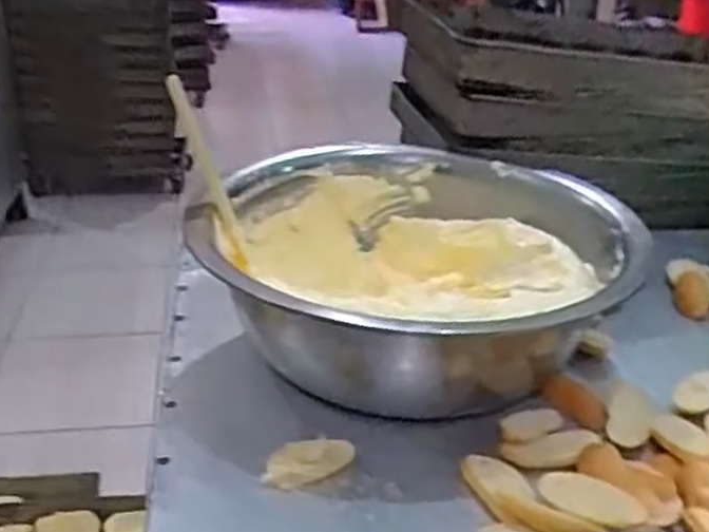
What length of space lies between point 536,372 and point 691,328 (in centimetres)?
29.6

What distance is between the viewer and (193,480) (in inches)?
29.02

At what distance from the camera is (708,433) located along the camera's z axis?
2.485 ft

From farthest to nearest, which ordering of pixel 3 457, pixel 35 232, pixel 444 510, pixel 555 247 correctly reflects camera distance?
pixel 35 232, pixel 3 457, pixel 555 247, pixel 444 510

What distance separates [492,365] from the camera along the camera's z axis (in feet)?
2.450

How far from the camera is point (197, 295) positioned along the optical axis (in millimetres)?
999

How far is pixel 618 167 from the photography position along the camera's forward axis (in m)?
1.160

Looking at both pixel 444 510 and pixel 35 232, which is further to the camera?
pixel 35 232

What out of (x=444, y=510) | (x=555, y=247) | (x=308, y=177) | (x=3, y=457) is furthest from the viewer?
(x=3, y=457)

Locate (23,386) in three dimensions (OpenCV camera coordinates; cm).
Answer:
(-78.7, 28.8, 188.9)

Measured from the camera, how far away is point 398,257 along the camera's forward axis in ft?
3.498

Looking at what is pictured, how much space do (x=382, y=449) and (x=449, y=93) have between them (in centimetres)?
56.2

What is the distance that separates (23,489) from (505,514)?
2.637ft

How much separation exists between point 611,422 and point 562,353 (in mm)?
82

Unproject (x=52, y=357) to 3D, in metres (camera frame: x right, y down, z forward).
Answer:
(-0.749, 0.226, 1.970)

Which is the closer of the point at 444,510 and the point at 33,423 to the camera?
the point at 444,510

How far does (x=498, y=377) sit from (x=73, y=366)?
1.436 metres

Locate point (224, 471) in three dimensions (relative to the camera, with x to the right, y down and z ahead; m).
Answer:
(-0.121, 0.191, 0.747)

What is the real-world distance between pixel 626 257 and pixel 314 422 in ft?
1.163

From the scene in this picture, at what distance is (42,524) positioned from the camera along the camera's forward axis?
3.629 ft

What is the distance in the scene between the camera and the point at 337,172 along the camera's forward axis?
3.467 ft

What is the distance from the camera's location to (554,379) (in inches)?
32.00
